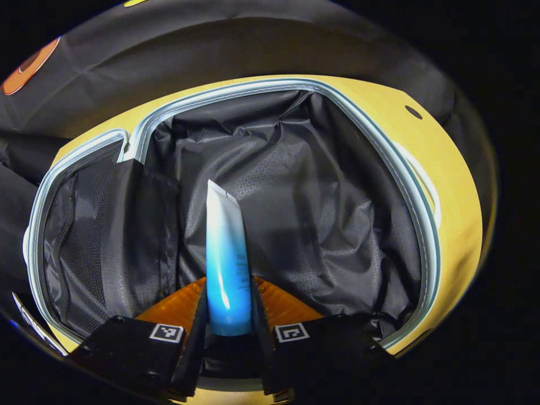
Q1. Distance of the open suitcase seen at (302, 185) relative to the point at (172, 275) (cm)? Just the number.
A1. 16.9

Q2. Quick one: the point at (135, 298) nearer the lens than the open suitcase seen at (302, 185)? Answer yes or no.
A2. yes

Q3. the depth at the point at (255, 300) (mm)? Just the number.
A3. 100

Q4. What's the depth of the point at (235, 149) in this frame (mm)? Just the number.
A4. 203

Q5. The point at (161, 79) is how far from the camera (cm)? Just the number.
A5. 23.4

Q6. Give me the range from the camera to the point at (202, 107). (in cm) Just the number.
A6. 17.3

